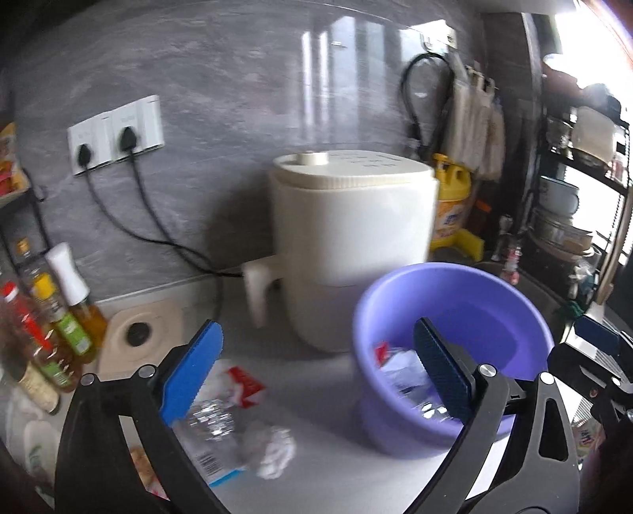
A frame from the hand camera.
The camera sees the white appliance at (351, 245) at a depth of 24.2 cm.
The estimated depth of the white paper ball at (274, 451) from the camera is 19.3 cm.
The estimated depth of the purple bucket at (491, 300) from the camera is 21.7 cm.
In camera coordinates, the red-and-white packet at (245, 386) has a depth of 27.3 cm.
